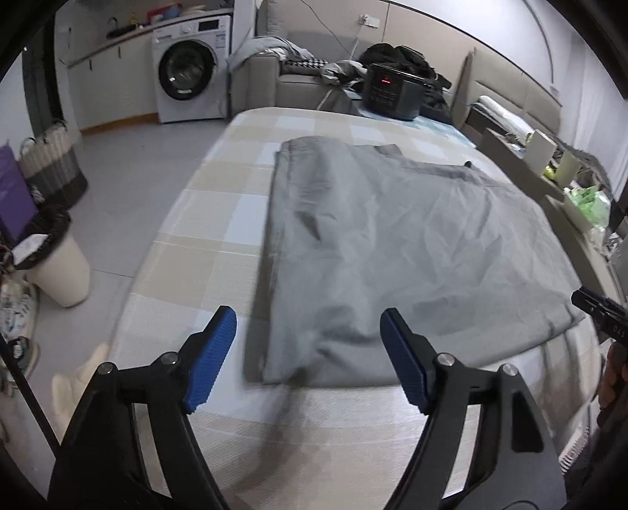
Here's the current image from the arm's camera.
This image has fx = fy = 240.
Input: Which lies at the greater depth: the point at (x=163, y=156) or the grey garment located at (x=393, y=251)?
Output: point at (x=163, y=156)
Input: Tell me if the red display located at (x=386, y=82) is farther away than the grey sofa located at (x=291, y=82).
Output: nope
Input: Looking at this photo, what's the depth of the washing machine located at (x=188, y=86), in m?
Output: 1.44
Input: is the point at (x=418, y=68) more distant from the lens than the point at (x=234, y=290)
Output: yep
